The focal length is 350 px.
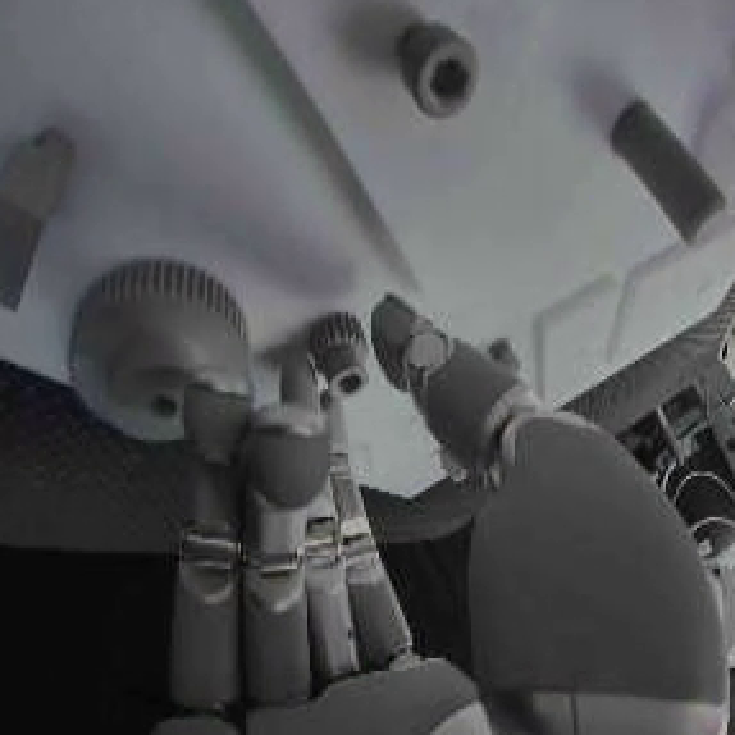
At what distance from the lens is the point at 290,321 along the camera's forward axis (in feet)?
0.423

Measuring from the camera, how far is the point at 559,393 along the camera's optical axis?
266 mm

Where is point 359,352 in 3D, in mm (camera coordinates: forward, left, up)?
(125, 3, 4)

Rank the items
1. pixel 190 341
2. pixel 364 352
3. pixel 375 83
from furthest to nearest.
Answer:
1. pixel 364 352
2. pixel 190 341
3. pixel 375 83

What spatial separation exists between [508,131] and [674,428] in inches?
52.45

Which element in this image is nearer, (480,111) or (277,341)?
(480,111)

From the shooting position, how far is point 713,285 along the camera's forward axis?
0.197 m

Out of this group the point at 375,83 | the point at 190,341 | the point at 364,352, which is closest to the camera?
the point at 375,83

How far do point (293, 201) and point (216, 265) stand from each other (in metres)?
0.028

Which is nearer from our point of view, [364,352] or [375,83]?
[375,83]

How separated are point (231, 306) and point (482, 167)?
8.1 centimetres

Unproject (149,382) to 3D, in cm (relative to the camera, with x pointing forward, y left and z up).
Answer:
(9.3, 6.4, -0.1)

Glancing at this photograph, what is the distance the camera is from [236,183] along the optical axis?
8.6cm

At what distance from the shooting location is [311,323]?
133 millimetres

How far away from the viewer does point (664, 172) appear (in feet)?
0.230

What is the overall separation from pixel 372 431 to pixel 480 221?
0.438 ft

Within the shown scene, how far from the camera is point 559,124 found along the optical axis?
0.276ft

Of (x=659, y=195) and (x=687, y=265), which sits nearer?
(x=659, y=195)

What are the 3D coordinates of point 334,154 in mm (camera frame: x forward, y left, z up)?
(90, 10, 46)

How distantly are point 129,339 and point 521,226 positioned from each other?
0.127m

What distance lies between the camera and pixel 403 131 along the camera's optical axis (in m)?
0.078

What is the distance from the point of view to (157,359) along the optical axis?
8.9 cm

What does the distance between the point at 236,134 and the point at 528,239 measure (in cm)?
10.1
